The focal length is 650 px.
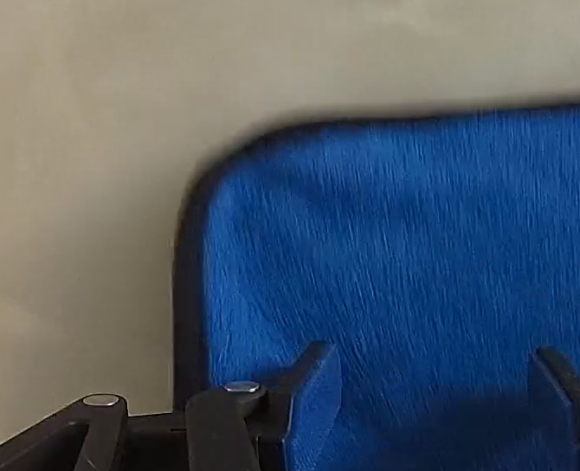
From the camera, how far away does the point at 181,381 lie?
0.172m

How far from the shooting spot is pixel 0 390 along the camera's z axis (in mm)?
186

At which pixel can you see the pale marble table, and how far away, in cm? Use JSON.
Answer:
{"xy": [171, 14], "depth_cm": 29.5}

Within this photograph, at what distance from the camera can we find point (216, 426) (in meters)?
0.093

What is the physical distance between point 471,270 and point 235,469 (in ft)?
0.379

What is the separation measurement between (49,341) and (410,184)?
0.406 ft

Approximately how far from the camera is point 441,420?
0.158 m

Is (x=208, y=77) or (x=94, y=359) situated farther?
(x=208, y=77)

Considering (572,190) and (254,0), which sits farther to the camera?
(254,0)

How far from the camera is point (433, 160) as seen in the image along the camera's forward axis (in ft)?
0.644

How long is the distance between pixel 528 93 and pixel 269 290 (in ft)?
0.445

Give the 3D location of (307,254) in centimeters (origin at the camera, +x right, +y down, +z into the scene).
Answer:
(0.5, 0.5, 18.7)

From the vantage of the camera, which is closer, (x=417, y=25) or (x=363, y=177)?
(x=363, y=177)

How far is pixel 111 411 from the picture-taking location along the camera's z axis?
0.098 meters

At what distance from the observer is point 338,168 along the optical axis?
198 millimetres

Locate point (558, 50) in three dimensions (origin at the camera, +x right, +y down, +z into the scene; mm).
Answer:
(115, -81, 256)

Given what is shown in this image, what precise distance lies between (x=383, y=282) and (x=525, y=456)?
6.2 cm

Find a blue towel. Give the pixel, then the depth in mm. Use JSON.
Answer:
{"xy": [570, 248], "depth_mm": 178}

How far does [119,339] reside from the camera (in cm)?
19.3
